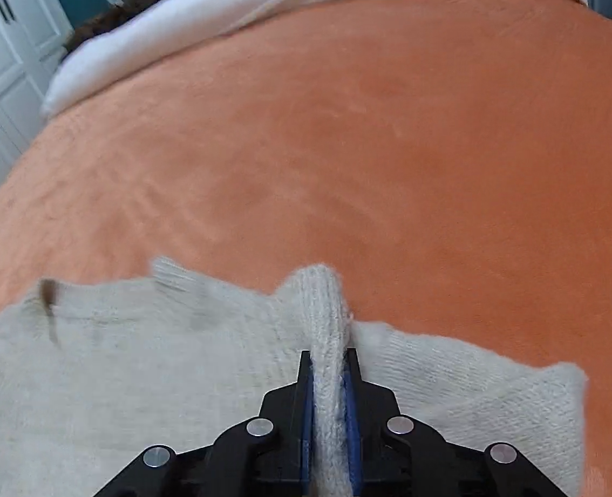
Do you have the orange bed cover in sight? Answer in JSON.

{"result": true}

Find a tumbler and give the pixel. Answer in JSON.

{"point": null}

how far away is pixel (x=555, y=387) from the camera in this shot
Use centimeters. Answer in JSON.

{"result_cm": 8.8}

